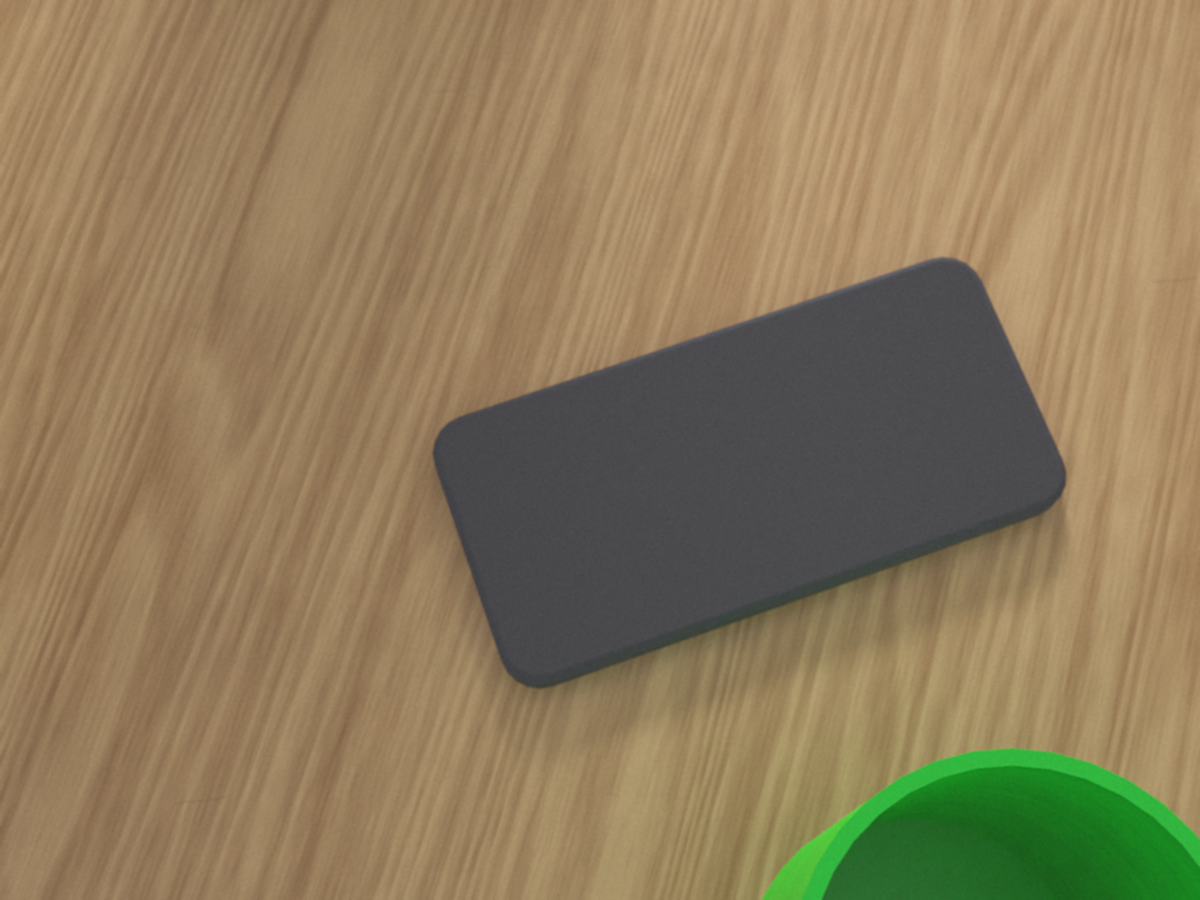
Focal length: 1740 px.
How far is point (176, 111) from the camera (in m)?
0.46
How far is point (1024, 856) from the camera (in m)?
0.39
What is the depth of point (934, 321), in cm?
42.9
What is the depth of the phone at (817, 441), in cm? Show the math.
Real span ≈ 14.2 cm
Edge pixels: (468, 564), (1021, 370)
Span in the image = √((1021 - 468)² + (564 - 370)²) = 586 px
Depth = focal length × real span / span in the image = 1740 × 14.2 / 586 = 42.2 cm
